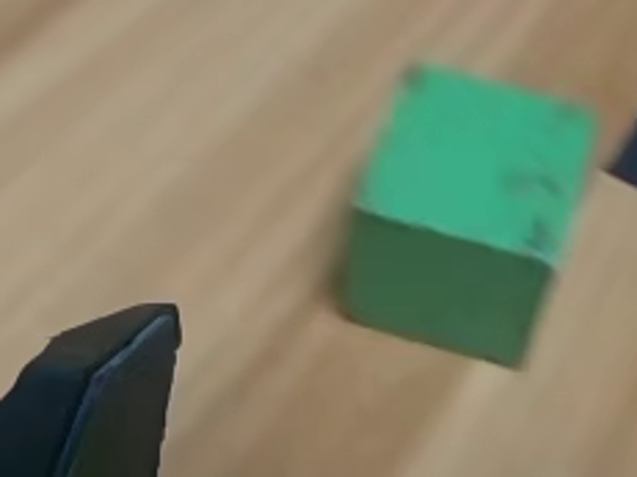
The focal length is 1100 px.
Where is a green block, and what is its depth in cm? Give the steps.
Location: (464, 205)
Opposite edges: (426, 340), (501, 83)
Apparent size = √((501 - 426)² + (340 - 83)²) = 268 px
Actual size ≈ 5.3 cm
Depth = focal length × actual size / apparent size = 1100 × 5.3 / 268 = 21.8 cm
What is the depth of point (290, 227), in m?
0.241
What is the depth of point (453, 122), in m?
0.208
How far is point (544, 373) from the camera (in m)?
0.225
